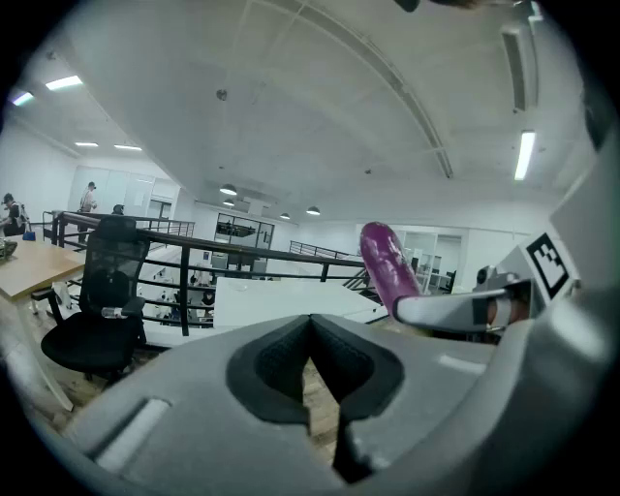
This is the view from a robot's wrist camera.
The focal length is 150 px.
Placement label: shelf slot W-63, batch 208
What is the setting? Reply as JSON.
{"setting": "indoor office"}
Between the spot at pixel (277, 163) and the eggplant at (387, 266), how far is it, in feet?
14.7 feet
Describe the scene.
A wide fisheye view shows a bright, white-walled office with dark railings, a black office chair and a wooden-topped desk on the left. Grey gripper parts with black pads fill the foreground, and a shiny purple object stands out right of centre. A few people are in the background on the left.
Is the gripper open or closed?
The gripper looks partly open, with a gap between its black pads.
Check whether the distance from the camera to the spot at pixel (360, 131) is below 4 feet.
No
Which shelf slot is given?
The shelf slot is W-63.
